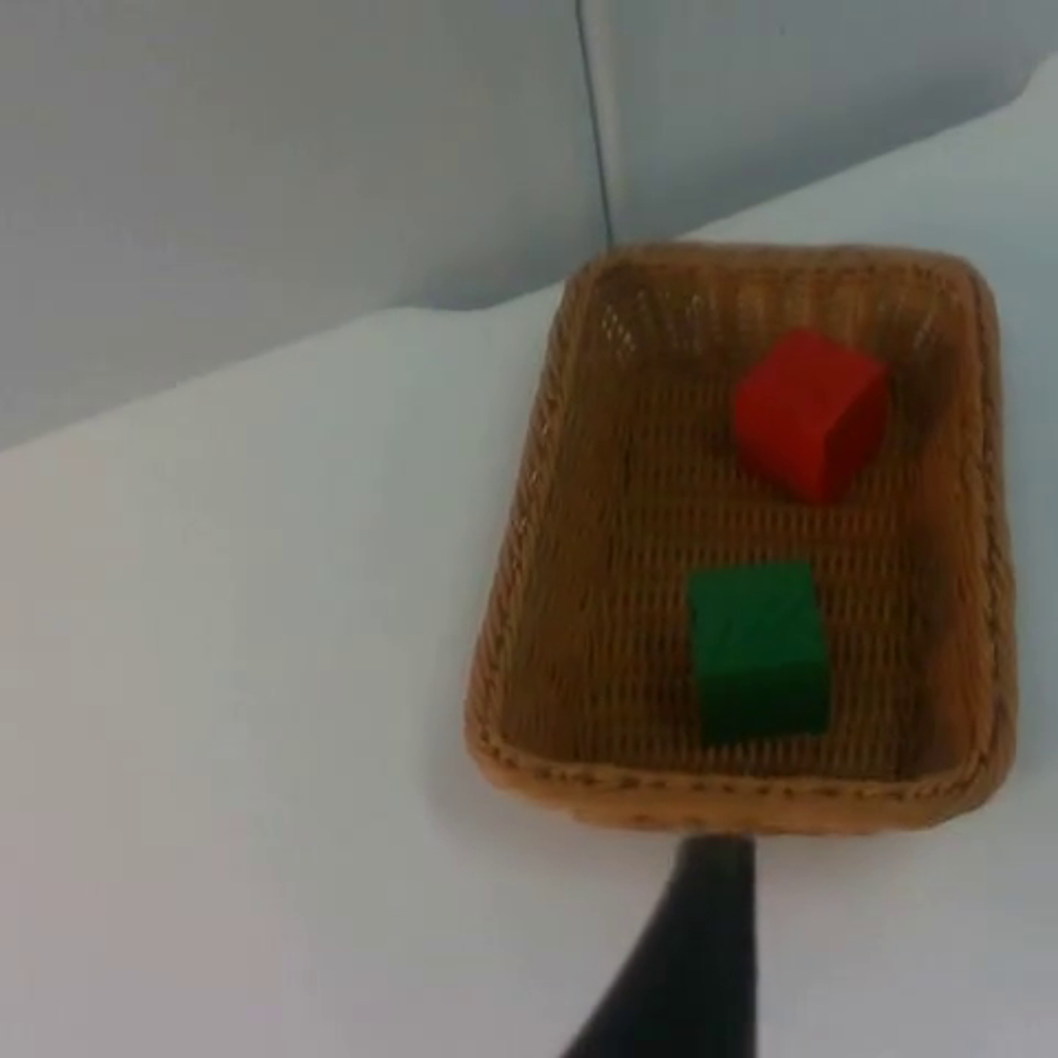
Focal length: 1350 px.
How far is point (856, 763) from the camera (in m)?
0.522
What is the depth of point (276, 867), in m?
0.520
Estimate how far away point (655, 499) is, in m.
0.610
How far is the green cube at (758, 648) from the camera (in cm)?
51.8
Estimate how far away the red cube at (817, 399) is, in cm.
58.5
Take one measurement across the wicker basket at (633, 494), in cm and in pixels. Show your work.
Real size ≈ 19.4 cm
Edges: (508, 532), (1008, 545)
Apparent size = √((1008 - 508)² + (545 - 532)²) = 500 px
